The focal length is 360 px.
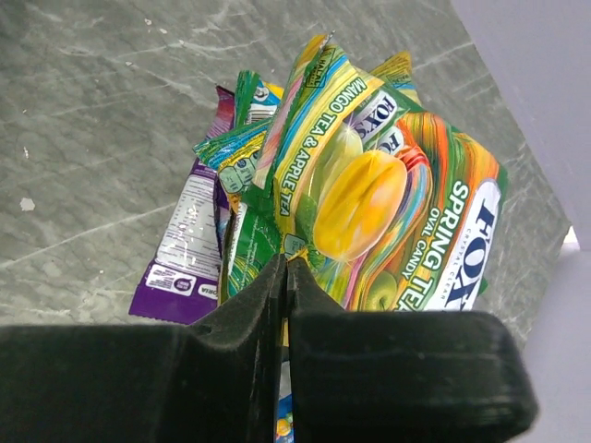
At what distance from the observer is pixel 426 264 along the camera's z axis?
17.1 centimetres

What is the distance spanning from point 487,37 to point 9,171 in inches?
20.14

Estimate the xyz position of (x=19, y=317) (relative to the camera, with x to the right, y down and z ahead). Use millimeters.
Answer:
(-157, 55, 199)

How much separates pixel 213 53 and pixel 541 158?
48.3 centimetres

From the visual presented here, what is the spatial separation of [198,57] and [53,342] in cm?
27.4

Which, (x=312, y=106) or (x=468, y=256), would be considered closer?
(x=312, y=106)

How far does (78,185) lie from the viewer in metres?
0.220

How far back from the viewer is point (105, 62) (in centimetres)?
23.4

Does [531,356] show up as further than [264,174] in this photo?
Yes

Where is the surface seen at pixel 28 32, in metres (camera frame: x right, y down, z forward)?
(-0.163, -0.111, 0.214)

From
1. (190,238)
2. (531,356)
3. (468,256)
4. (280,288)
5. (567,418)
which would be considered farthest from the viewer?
(531,356)

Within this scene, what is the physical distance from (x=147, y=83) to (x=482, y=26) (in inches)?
16.26

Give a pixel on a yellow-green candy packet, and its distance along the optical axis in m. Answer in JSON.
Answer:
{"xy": [369, 203], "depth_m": 0.153}

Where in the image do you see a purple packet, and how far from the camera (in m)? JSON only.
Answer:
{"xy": [185, 258], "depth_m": 0.235}

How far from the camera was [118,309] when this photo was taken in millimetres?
226

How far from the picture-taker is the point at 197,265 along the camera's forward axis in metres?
0.237

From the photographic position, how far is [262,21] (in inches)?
11.80

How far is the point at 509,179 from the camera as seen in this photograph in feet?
1.570

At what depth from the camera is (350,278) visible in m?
0.161
